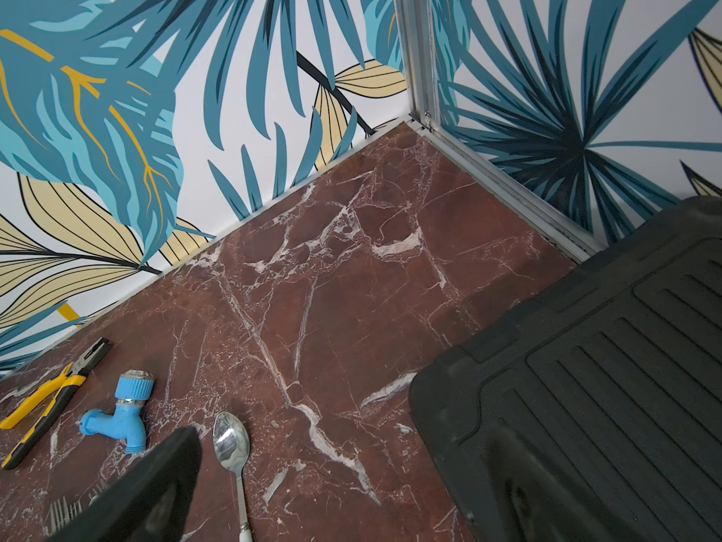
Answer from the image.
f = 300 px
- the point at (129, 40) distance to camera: 31.4cm.
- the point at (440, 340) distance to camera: 31.5cm.
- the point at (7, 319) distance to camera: 43.5cm.
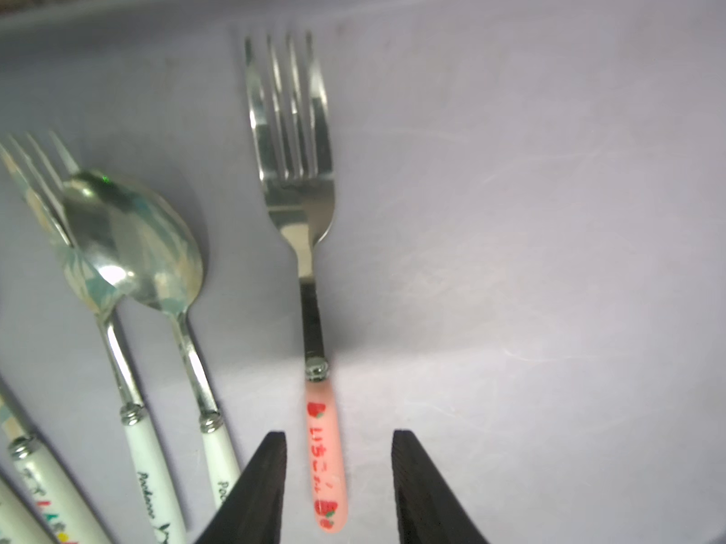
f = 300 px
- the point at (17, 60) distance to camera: 7.7cm.
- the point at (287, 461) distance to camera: 13.8cm.
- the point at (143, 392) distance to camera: 11.9cm.
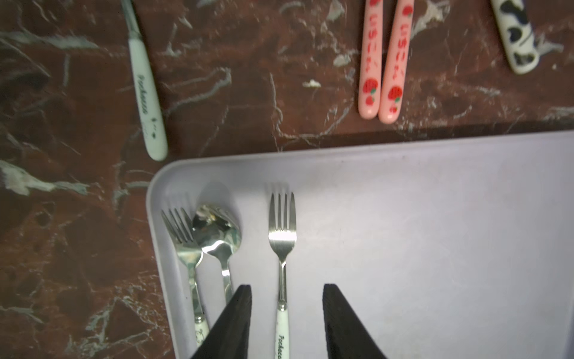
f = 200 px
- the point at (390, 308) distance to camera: 18.8cm.
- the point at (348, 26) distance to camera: 15.0cm.
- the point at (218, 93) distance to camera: 15.5cm.
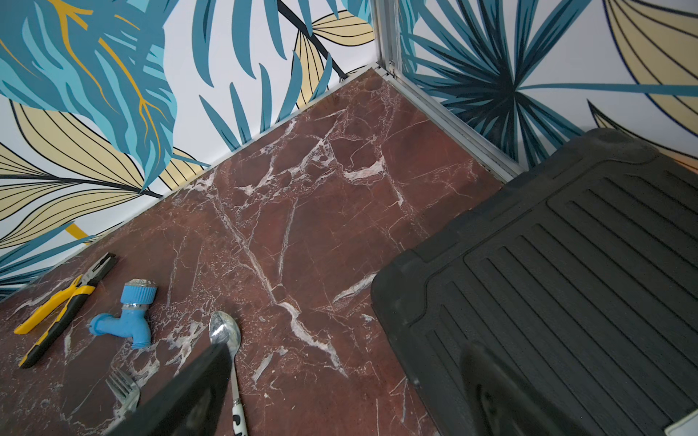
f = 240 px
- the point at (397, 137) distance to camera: 38.2cm.
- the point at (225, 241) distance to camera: 37.9cm.
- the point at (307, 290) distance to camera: 31.2cm.
